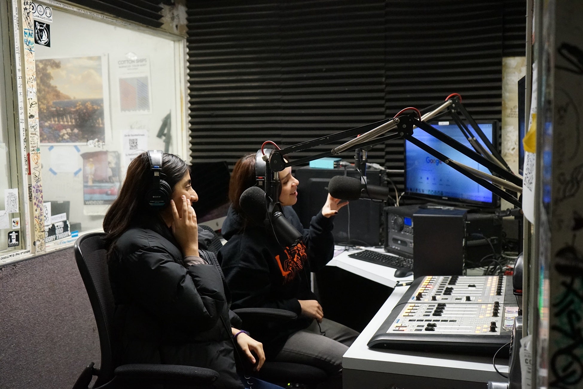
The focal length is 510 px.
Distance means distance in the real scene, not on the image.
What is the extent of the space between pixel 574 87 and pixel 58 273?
2794 millimetres

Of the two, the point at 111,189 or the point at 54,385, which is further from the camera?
the point at 111,189

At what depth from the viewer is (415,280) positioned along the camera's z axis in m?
2.32

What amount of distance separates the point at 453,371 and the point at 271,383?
786mm

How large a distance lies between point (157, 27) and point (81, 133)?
1000 mm

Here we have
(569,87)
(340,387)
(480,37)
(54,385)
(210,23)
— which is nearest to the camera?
(569,87)

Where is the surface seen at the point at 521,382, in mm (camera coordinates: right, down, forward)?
(416, 340, 929)

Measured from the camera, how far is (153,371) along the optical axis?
1.59m

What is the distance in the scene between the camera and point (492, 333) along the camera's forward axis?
5.04 ft

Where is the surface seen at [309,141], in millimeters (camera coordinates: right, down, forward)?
(45, -134, 1301)

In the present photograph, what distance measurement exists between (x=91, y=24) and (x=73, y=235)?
131 cm

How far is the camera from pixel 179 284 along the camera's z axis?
174 centimetres

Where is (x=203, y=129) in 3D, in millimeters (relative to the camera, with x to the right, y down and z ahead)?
(-706, -519, 4117)

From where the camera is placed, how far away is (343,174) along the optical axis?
3.32 metres

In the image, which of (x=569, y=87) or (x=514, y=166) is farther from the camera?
(x=514, y=166)

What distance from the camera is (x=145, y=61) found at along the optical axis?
12.3ft

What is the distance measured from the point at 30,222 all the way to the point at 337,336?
1655mm

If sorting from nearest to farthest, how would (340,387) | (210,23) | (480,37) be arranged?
1. (340,387)
2. (480,37)
3. (210,23)

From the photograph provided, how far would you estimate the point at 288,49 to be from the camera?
3.79 m

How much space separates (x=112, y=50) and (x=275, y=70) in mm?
1149

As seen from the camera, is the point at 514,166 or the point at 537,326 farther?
the point at 514,166

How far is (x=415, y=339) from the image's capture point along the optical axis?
1.57 meters

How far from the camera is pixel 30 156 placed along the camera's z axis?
260 centimetres
